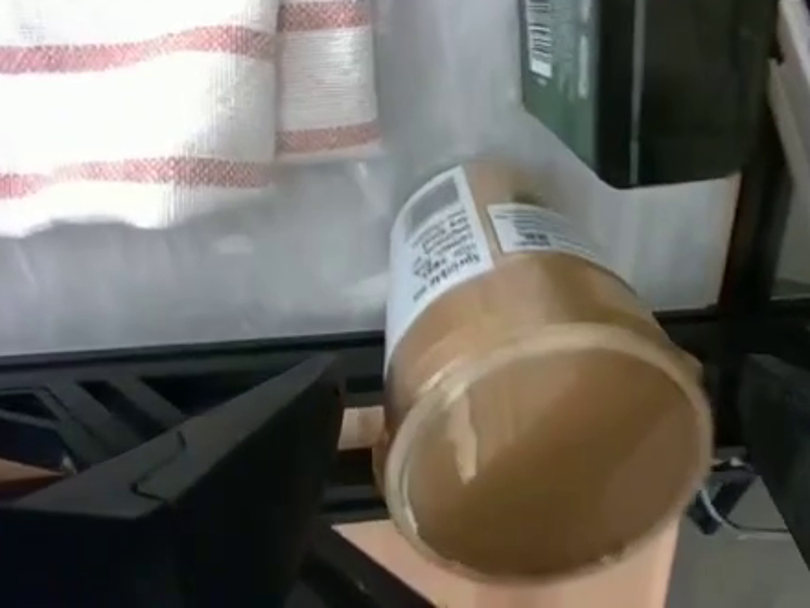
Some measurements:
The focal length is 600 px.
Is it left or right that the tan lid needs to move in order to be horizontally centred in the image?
left
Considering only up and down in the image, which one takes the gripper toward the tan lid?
down
